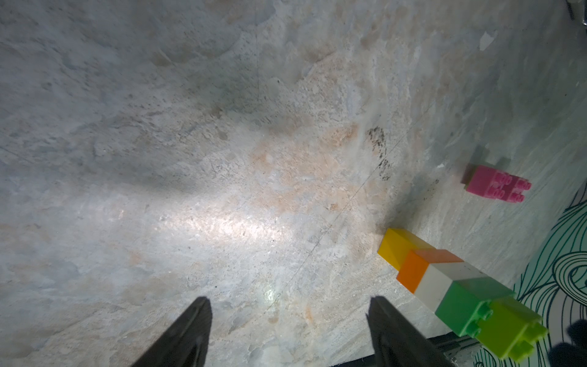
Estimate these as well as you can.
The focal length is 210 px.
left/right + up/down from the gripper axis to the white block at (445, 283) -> right: 4.9 inches; down: 1.9 inches
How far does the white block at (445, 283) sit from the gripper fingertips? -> about 5.6 inches
